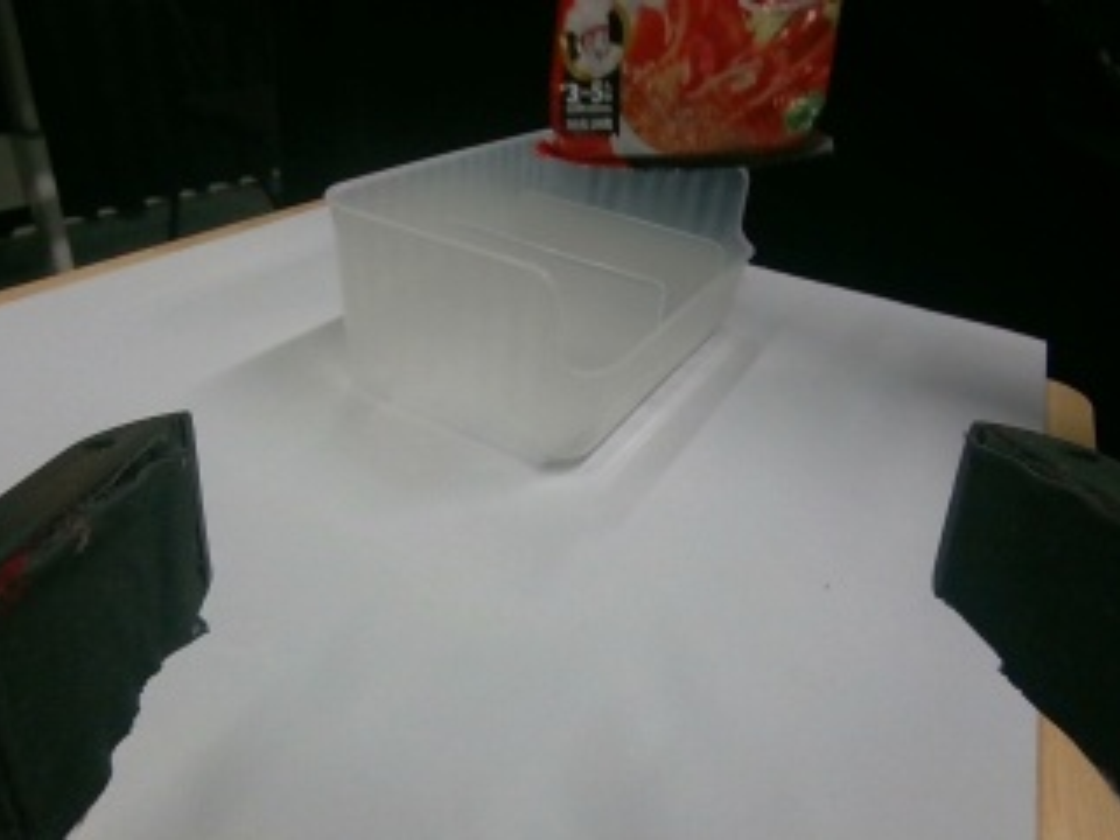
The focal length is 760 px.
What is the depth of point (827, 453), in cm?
35.9
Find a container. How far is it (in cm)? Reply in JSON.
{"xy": [502, 274], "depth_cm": 28.4}
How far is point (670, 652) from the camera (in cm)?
25.0
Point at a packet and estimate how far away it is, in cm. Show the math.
Pixel: (687, 78)
Edge pixels: (554, 82), (827, 82)
Size in the image = 827 - 554 = 273 px
Actual size ≈ 13.9 cm
Distance = focal length · actual size / size in the image = 760 · 13.9 / 273 = 38.7 cm
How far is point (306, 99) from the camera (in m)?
1.543
